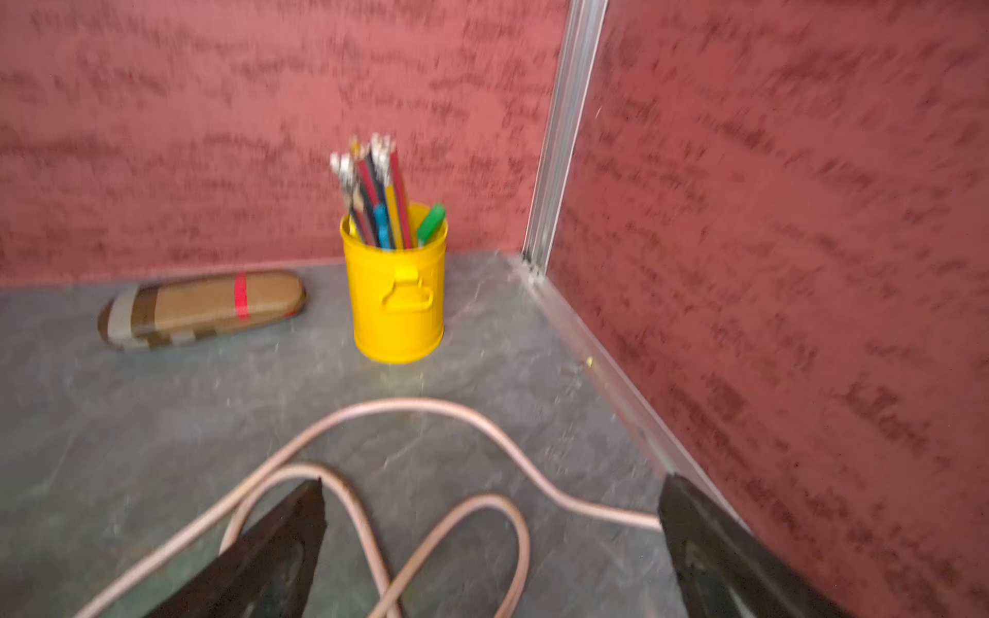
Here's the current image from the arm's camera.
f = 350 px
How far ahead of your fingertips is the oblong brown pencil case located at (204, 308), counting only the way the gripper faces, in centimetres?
I'd say 21.9 centimetres.
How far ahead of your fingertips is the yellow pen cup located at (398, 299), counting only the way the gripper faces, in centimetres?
I'd say 20.3 centimetres.
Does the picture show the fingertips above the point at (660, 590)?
Yes.
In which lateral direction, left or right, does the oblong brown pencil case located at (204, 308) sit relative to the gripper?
Hmm, left.
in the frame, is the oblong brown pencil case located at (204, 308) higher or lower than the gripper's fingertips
In the frame, the oblong brown pencil case located at (204, 308) appears higher than the gripper's fingertips.
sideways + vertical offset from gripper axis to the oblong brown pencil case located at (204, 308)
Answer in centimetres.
Move 26.4 centimetres to the left and 5.9 centimetres down.
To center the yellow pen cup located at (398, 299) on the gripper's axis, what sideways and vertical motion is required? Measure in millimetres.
Aligning the claw with the yellow pen cup located at (398, 299) in the gripper's own frame takes 79 millimetres to the left and 42 millimetres down.
